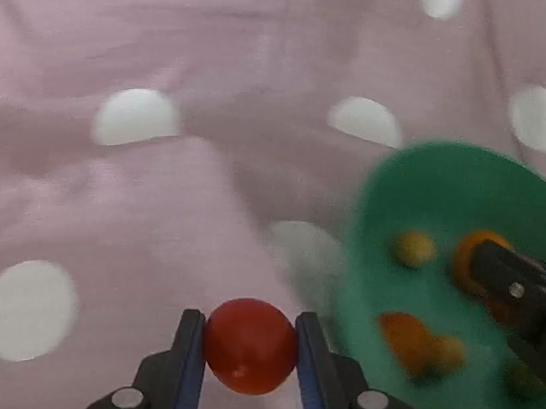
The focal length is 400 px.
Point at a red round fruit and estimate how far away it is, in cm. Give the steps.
Position in the image: (248, 339)
Endpoints: (215, 310), (284, 380)
Apparent size = √((284 - 215)² + (380 - 310)²) = 98 px
Physical size ≈ 2.8 cm
Distance from the camera = focal length × physical size / apparent size = 400 × 2.8 / 98 = 11.4 cm
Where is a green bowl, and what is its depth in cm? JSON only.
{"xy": [444, 192], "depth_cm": 25.5}
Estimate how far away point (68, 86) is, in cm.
28.2
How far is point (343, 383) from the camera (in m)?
0.09
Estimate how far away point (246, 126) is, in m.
0.33
